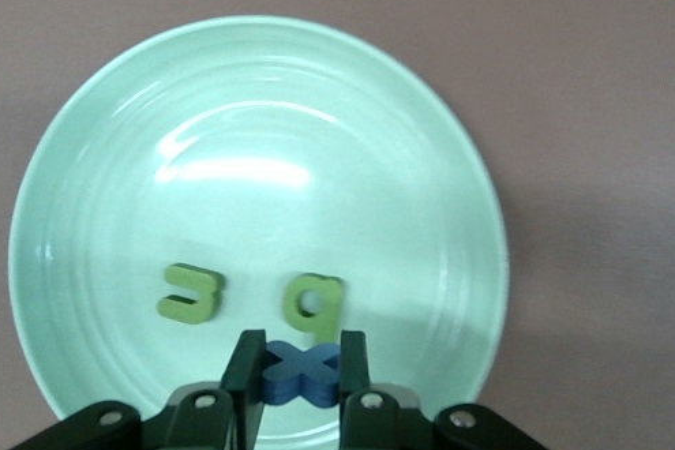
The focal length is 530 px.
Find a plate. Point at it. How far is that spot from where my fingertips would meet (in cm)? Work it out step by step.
Where the fingertips would meet: at (301, 381), depth ≈ 16.4 cm
Plate: at (246, 156), depth ≈ 23.0 cm
Forward = object depth - fingertip depth = 23.0 - 16.4 = 6.6 cm
Right of the fingertips ≈ -2.8 cm
Down from the fingertips ≈ -7.3 cm
Total distance = √(forward² + right² + down²) = √(6.6² + (-2.8)² + (-7.3)²) = 10.2 cm
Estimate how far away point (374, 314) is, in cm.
22.5
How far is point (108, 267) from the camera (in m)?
0.233
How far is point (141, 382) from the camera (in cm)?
23.1
